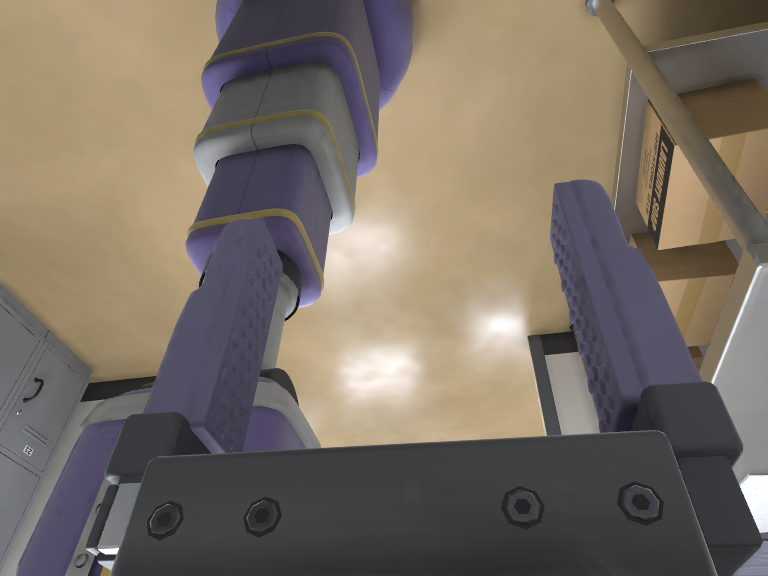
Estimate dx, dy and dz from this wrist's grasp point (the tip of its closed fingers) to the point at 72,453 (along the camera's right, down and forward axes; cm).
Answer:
(-26.7, 15.4, 32.5)

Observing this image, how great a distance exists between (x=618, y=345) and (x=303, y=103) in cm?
73.8

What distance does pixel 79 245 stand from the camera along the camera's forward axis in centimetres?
186.4

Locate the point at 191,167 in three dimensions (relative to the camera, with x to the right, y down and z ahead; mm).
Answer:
(-575, -360, 1616)

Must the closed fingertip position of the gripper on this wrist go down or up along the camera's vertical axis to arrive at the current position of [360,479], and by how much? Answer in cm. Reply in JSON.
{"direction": "down", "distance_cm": 3.9}

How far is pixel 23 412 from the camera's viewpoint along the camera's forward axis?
6.677 ft

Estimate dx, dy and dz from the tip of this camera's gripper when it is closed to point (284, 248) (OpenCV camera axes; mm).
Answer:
(-123, -32, 509)

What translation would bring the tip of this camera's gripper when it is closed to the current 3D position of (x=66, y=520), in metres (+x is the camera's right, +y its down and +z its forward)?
(-0.243, 0.189, 0.276)

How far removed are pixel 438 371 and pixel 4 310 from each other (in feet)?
5.607

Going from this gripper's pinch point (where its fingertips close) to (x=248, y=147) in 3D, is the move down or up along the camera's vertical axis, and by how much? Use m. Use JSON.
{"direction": "up", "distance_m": 0.179}

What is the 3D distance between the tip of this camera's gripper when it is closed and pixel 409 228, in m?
1.651

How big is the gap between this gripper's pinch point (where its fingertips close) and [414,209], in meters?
1.601

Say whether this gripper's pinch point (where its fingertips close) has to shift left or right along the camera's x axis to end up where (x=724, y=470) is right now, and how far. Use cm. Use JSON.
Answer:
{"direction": "right", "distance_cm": 4.0}

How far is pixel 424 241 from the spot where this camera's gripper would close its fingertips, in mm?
1690

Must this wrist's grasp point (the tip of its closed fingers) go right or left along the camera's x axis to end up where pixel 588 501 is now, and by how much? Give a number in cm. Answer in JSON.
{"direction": "right", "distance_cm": 1.8}

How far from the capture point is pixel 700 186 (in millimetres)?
1053

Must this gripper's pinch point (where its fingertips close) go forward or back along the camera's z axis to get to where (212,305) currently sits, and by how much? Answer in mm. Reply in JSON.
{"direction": "back", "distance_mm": 21}

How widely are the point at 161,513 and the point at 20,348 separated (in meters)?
2.414

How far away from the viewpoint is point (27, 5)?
1289 mm

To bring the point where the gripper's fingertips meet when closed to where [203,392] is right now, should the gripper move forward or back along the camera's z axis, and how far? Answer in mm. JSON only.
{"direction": "back", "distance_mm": 34}
